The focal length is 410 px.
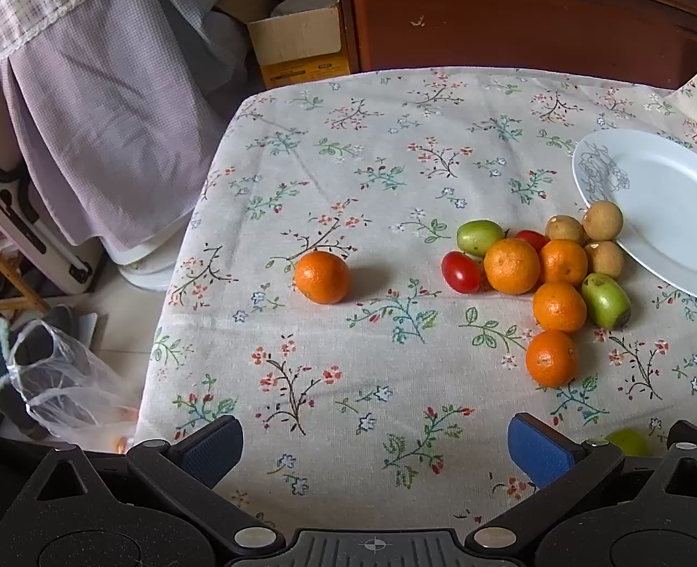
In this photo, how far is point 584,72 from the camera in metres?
0.38

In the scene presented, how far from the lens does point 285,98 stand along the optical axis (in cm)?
41.0

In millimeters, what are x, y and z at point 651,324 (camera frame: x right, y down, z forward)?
(194, 23, 210)

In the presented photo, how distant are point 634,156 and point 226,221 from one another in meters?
0.37

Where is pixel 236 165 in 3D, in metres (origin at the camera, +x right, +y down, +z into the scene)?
(-0.102, -0.107, 0.353)

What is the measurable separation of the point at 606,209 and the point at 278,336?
0.729ft

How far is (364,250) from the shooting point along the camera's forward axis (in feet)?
0.90

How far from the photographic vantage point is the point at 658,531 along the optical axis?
0.05 meters

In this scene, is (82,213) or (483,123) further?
(82,213)

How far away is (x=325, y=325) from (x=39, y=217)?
2.228 feet

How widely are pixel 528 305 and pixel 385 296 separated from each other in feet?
0.29

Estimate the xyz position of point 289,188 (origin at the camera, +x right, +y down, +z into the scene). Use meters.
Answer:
(-0.048, -0.077, 0.327)

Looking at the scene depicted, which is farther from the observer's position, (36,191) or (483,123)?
(36,191)

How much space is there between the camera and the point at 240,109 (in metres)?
0.42

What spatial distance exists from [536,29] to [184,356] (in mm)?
451

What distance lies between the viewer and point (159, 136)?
511mm

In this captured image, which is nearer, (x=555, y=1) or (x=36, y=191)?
(x=555, y=1)

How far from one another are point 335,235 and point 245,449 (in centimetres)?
15.6

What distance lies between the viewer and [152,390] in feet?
0.74

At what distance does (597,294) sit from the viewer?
207 mm

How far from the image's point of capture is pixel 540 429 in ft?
0.36

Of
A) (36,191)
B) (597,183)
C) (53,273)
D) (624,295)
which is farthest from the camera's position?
(53,273)

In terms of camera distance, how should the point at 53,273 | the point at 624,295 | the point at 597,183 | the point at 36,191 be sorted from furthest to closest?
the point at 53,273 → the point at 36,191 → the point at 597,183 → the point at 624,295
